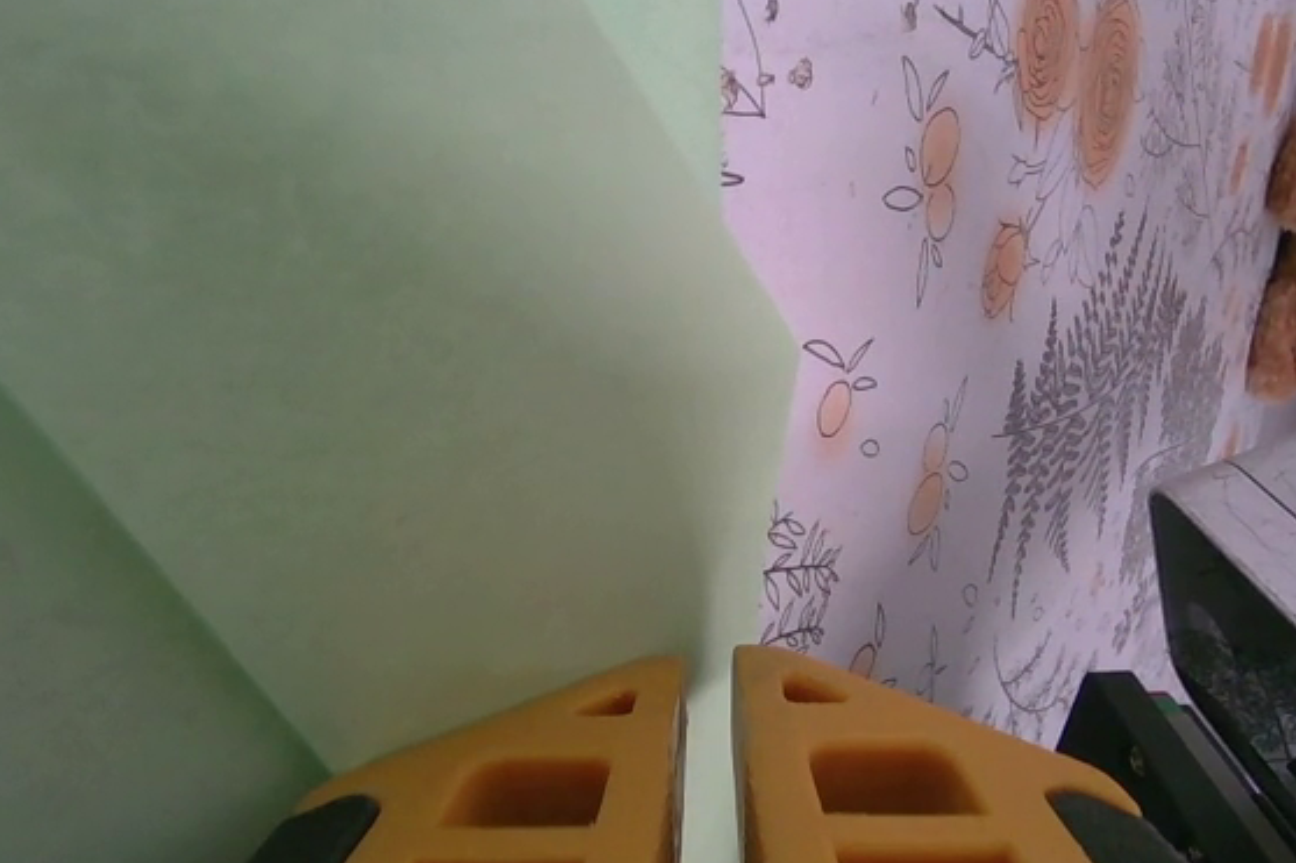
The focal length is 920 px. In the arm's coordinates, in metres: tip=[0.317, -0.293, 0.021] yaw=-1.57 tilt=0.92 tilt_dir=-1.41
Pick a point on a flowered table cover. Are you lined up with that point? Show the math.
Flowered table cover: at (1022, 15)
Spot straight below the gripper: (631, 656)
Offset right in the picture ≈ 0.095 m
Offset up in the picture ≈ 0.067 m
Picture right, in the arm's axes = (cos(yaw), sin(yaw)) = (cos(-1.57), sin(-1.57)) = (0.001, -1.000)
Picture up, in the arm's axes = (-sin(yaw), cos(yaw)) = (1.000, 0.001)
Move = offset right × picture right + offset up × picture up = 0.095 × (0.001, -1.000) + 0.067 × (1.000, 0.001) = (0.067, -0.095) m
New position = tip + move = (0.317, -0.293) + (0.067, -0.095) = (0.384, -0.388) m
Length of the move = √(0.067² + (-0.095)²) = 0.116 m
Lined up (within 0.02 m)? 0.116 ≥ 0.02, so no
